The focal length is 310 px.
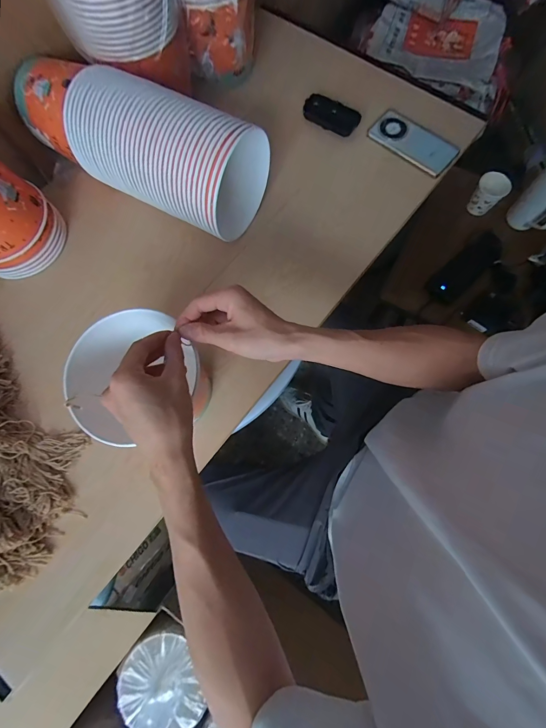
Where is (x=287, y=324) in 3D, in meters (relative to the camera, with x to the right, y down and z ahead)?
(0.018, -0.045, 0.355)

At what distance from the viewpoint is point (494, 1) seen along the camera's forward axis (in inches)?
33.94

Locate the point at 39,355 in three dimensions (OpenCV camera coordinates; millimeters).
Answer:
(-390, -14, 533)

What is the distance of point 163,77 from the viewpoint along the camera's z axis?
0.53m

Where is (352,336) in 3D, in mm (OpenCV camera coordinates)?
(94, -32, 363)

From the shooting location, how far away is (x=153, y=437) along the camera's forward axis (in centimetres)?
29.4

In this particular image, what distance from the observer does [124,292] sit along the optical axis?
0.55 metres

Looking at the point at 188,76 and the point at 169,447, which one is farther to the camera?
the point at 188,76

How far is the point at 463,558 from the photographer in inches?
7.82

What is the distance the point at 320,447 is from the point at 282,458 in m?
0.14

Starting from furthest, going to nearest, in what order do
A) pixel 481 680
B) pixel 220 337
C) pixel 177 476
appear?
pixel 220 337 → pixel 177 476 → pixel 481 680

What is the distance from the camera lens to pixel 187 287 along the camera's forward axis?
0.56 m

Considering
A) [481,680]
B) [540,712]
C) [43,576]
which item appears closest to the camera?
[540,712]

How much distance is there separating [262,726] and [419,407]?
1.251 ft

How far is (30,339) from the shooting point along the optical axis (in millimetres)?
539

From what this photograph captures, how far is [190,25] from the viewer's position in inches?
21.14

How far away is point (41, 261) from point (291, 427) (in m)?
0.84

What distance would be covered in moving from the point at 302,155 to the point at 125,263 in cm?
38.7

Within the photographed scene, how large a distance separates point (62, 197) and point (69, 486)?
1.713 feet

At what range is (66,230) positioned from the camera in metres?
0.58

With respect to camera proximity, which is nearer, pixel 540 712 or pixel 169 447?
pixel 540 712

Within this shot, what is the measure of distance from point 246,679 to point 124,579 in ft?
3.33

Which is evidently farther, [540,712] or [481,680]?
[481,680]
